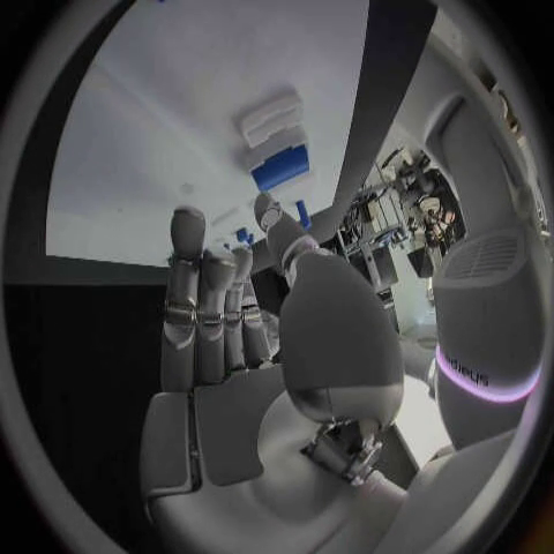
Comparing the spot at (x=356, y=177) with the spot at (x=181, y=156), the object at greater depth is the spot at (x=356, y=177).
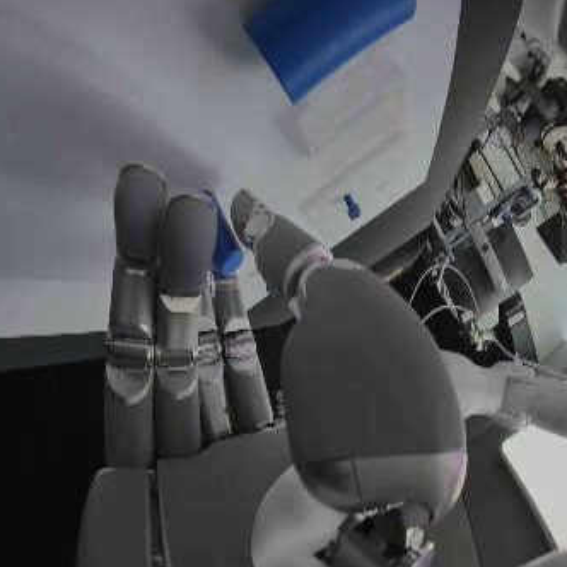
Comparing the spot at (x=386, y=209) with the spot at (x=139, y=77), the object at greater depth is the spot at (x=386, y=209).
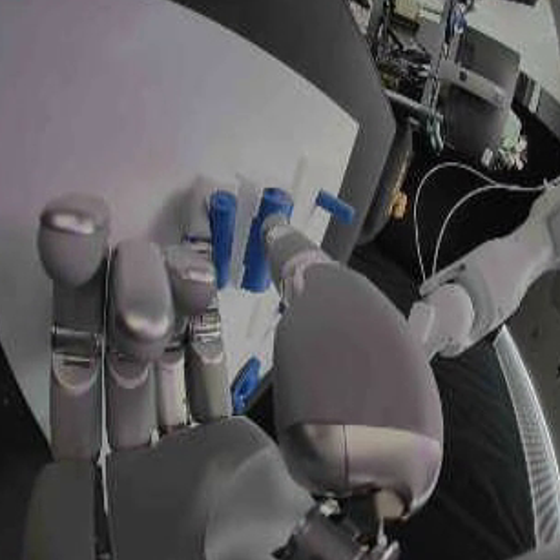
Comparing the spot at (x=278, y=183) with the spot at (x=119, y=152), the object at greater depth is the spot at (x=278, y=183).
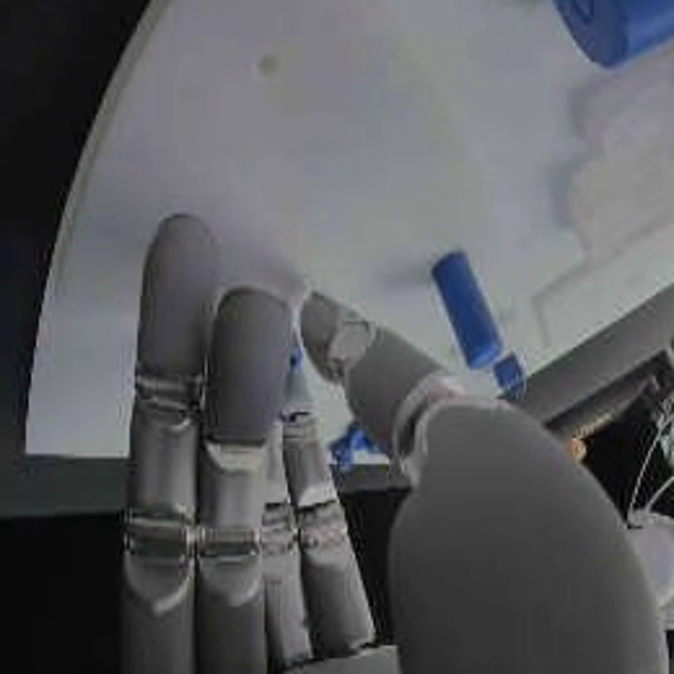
Comparing the spot at (x=353, y=174) with the spot at (x=291, y=81), the object at greater depth is the spot at (x=353, y=174).
